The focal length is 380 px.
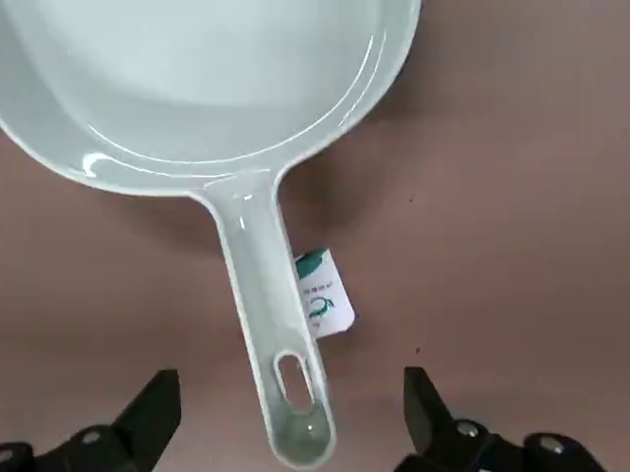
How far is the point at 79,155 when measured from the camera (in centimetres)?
21.3

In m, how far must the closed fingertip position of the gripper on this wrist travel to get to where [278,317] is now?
0.028

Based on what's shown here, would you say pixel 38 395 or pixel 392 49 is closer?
pixel 392 49

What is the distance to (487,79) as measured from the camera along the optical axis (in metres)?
0.229

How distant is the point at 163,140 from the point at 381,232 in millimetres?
144

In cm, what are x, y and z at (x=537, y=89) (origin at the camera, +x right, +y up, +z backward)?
(13.6, 9.1, -23.2)

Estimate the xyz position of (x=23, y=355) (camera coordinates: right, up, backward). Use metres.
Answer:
(-0.192, -0.077, -0.248)

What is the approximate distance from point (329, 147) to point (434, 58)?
81mm

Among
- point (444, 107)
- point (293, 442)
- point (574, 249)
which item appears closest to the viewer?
point (293, 442)

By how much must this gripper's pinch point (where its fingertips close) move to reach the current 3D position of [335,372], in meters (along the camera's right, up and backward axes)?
(0.021, -0.037, -0.104)

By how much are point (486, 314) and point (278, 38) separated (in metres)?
0.220

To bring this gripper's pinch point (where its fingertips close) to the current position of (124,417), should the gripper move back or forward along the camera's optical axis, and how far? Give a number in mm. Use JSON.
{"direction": "back", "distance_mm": 48}

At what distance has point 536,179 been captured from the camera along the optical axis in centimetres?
24.2

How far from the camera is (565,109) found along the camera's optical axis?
23.5cm

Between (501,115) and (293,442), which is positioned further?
(501,115)

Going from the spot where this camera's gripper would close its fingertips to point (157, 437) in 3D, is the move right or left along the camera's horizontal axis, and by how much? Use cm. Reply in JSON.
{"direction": "left", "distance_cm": 4.2}

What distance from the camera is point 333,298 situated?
0.724 feet

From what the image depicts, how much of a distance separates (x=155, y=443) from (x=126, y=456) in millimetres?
35

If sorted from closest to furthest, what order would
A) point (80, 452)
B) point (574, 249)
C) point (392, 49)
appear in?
1. point (80, 452)
2. point (392, 49)
3. point (574, 249)

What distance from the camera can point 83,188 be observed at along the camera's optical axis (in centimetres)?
23.0

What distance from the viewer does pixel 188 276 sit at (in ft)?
0.798

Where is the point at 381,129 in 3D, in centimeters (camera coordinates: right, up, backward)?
(4.0, 6.6, -23.2)

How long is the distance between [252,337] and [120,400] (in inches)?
5.99

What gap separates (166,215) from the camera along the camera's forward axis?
23.5 cm

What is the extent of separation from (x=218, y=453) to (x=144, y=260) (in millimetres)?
146

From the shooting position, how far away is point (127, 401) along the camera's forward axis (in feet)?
0.843
